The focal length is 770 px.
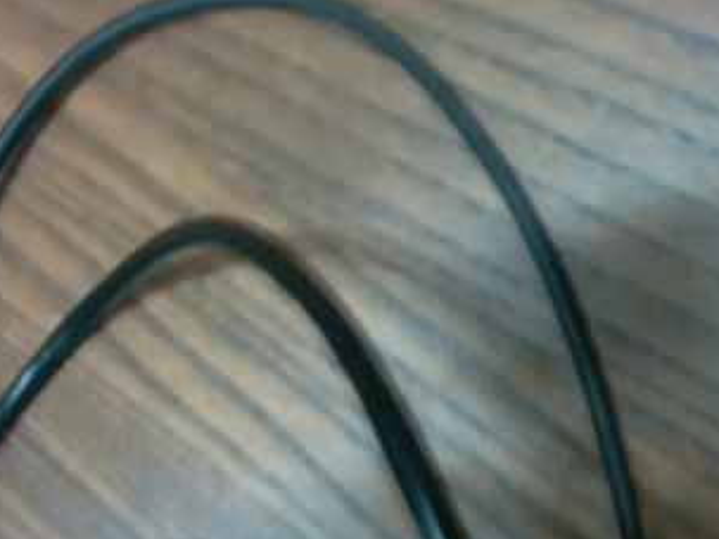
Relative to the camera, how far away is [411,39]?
0.147 m

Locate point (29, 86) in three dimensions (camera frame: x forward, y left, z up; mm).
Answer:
(175, 70, 39)

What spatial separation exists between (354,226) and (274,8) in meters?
0.047

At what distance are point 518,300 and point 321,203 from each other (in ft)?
0.140

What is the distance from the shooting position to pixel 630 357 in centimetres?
13.2

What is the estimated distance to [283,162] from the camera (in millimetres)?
155

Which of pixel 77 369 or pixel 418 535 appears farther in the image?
pixel 77 369

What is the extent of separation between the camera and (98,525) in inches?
6.52

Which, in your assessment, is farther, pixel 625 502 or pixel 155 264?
pixel 155 264

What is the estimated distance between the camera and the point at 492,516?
0.138 m

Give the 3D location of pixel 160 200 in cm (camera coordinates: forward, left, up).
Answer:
(16.3, 4.0, 1.4)

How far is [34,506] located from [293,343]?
0.232ft

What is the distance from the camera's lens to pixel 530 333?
13.7 cm

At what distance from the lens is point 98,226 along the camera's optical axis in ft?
0.551

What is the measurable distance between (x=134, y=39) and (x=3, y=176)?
42 millimetres

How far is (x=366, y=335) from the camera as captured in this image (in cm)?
14.8

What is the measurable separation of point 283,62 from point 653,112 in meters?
0.071

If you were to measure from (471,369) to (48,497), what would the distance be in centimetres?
9.7

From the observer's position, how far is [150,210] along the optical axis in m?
0.164

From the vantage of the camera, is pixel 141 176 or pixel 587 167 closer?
pixel 587 167

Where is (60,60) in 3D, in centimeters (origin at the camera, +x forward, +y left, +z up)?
(17.1, 6.3, 4.4)
